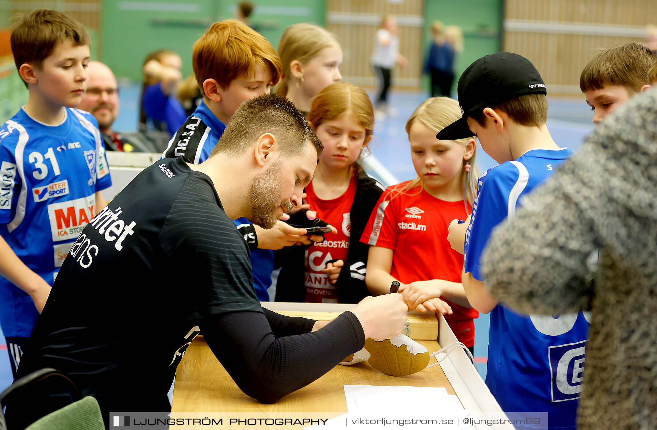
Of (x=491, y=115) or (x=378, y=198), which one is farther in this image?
(x=378, y=198)

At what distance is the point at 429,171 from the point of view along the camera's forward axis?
2326mm

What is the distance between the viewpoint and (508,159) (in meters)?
1.66

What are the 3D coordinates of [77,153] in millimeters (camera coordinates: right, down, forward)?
(-1189, -290, 2482)

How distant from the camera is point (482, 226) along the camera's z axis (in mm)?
1482

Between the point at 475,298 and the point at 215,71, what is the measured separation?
147 centimetres

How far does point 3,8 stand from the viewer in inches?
637

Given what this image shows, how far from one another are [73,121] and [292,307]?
1.48m

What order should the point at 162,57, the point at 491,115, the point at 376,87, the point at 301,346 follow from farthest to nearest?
the point at 376,87 > the point at 162,57 > the point at 491,115 > the point at 301,346

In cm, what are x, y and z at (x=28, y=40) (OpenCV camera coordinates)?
(-136, -79, 237)

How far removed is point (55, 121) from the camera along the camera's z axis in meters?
2.46

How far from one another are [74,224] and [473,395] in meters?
1.92

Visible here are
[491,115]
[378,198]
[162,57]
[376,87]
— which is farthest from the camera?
[376,87]

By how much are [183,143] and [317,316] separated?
2.96 feet

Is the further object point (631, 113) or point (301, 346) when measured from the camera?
point (301, 346)

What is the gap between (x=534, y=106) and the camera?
1.57 m

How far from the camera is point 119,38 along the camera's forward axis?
18500mm

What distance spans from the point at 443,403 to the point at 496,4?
20.5 meters

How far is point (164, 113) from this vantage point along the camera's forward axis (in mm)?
6715

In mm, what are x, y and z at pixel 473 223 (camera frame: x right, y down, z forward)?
(422, 26, 1526)

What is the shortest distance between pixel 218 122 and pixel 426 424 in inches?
60.2

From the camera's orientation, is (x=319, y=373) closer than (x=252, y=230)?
Yes

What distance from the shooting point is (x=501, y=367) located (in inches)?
63.1
